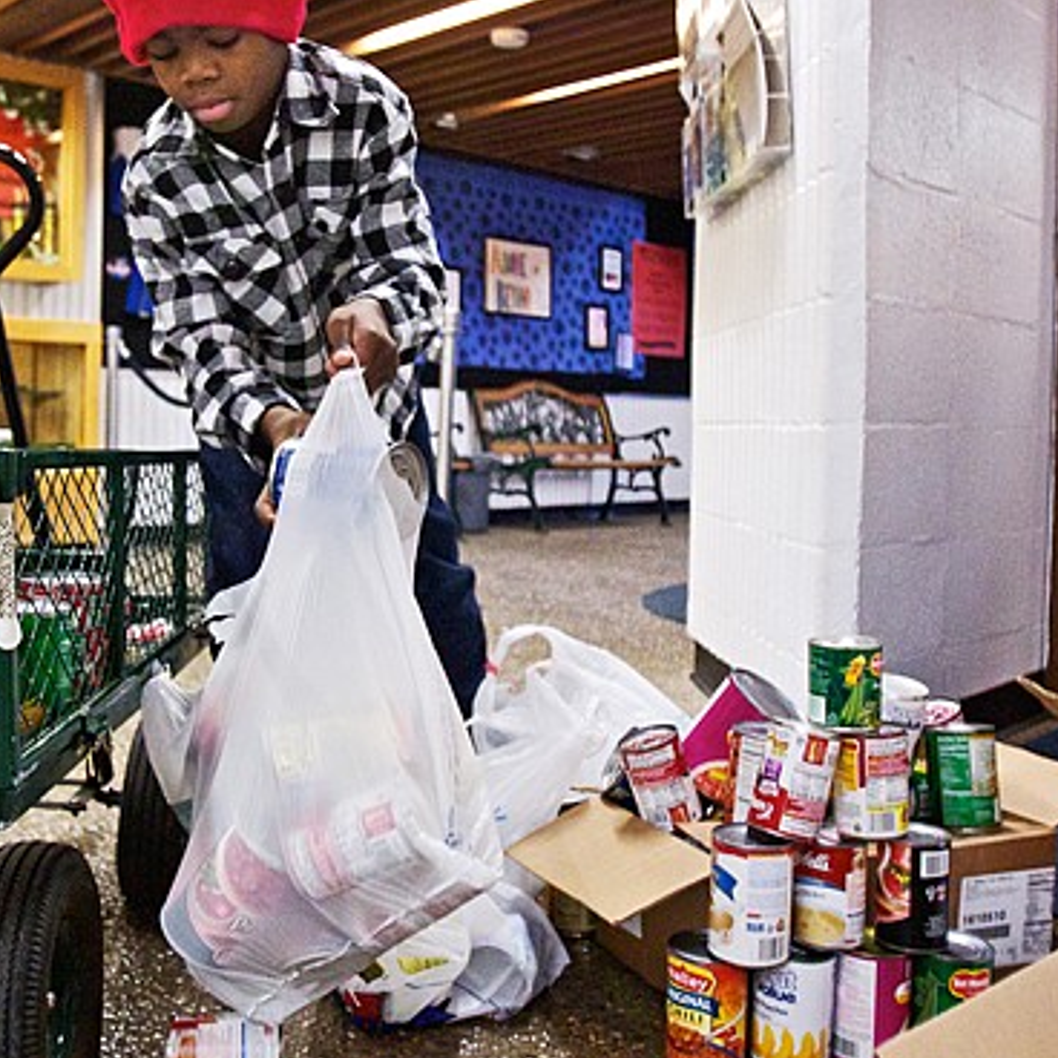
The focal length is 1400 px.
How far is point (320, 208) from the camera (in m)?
1.514
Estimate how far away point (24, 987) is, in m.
0.978
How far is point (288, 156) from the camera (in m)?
1.501
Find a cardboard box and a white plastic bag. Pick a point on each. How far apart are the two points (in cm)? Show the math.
Cardboard box: pixel (677, 869), depth ~ 127.4 cm
White plastic bag: pixel (329, 751), depth ~ 110.4 cm
Difference in the image plane ~ 33.9 cm
Depth difference = 127.4 - 110.4 = 17.0 cm
Distance = sqrt(difference in the image plane**2 + depth difference**2) = sqrt(33.9**2 + 17.0**2) = 37.9 cm
